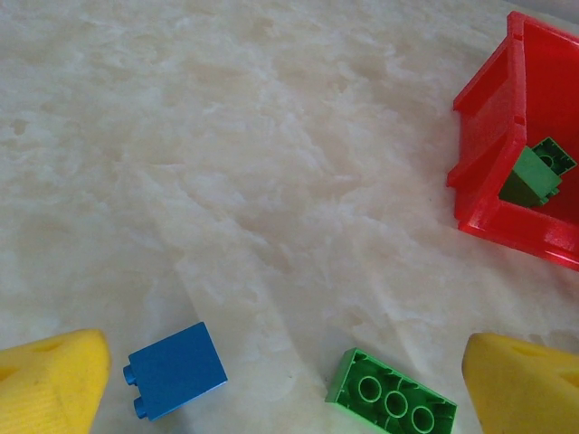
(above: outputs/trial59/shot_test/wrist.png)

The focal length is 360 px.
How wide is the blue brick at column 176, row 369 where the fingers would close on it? I'd put it at 3.8 cm.
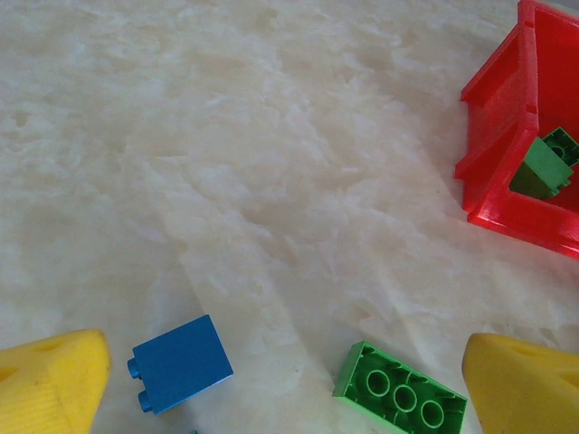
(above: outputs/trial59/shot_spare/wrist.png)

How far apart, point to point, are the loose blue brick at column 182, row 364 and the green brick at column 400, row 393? roughly 11.6 cm
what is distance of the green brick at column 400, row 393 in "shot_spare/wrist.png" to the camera Approximately 19.1 cm.
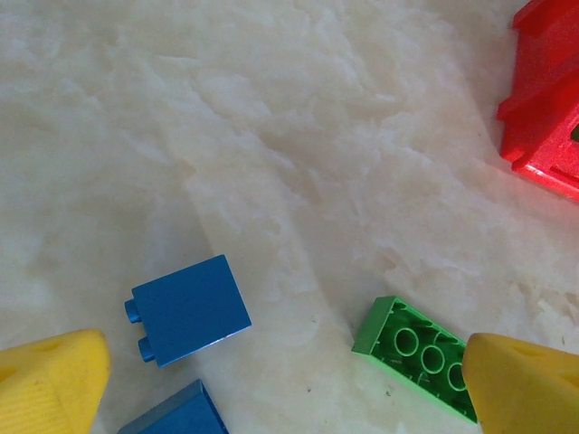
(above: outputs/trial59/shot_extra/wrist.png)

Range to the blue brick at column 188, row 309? The blue brick at column 188, row 309 sits about 13.9 cm away.
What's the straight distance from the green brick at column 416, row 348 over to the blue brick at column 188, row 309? Estimated: 10.8 cm.
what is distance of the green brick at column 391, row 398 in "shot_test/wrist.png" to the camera It's about 19.5 cm away.
